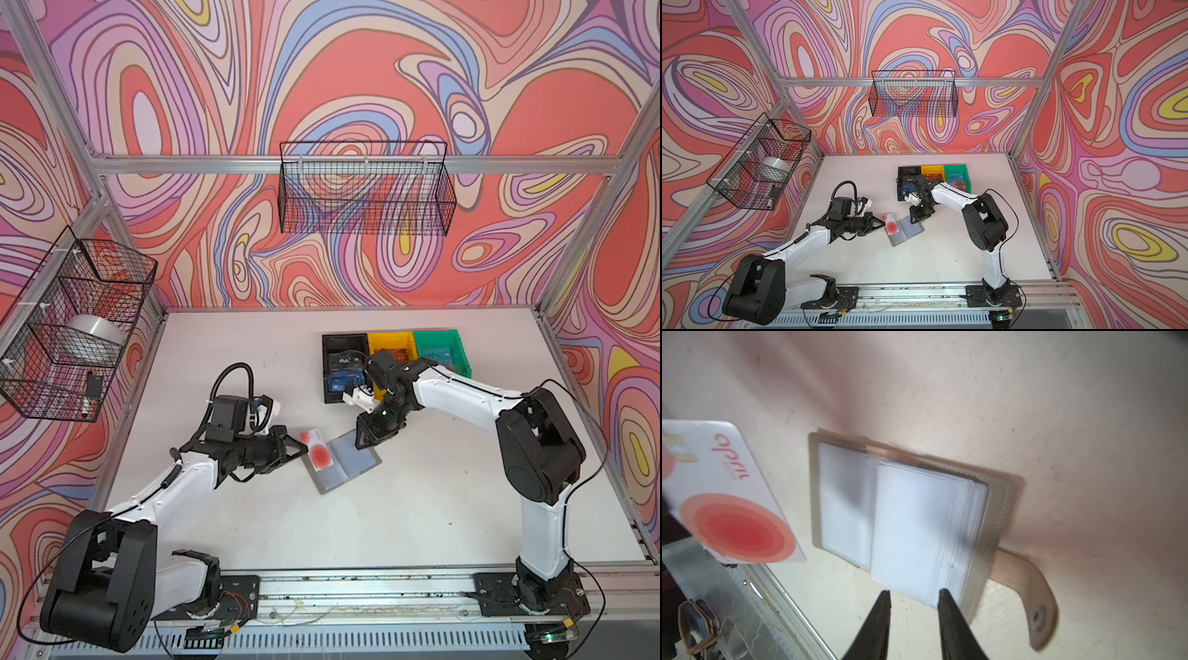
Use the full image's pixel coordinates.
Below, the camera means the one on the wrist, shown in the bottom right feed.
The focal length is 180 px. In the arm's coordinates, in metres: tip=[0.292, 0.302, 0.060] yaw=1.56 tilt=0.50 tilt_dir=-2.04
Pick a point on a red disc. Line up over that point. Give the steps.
Red disc: pixel (733, 507)
Spot straight below the gripper: (936, 562)
Offset right in the picture ≈ -0.089 m
Offset up in the picture ≈ 0.043 m
Picture right, in the arm's axes = (cos(yaw), sin(yaw)) = (cos(1.56), sin(1.56)) = (0.011, 1.000)
Picture up, in the arm's axes = (-sin(yaw), cos(yaw)) = (-1.000, 0.011)
Move = offset right * picture right + offset up * picture up = -0.089 * (0.011, 1.000) + 0.043 * (-1.000, 0.011) = (-0.044, -0.089) m
New position = tip + move = (0.292, 0.302) + (-0.044, -0.089) = (0.248, 0.213) m
Length of the move = sqrt((-0.044)^2 + (-0.089)^2) = 0.099 m
Lined up to begin with (within 0.02 m)? 0.099 >= 0.02, so no
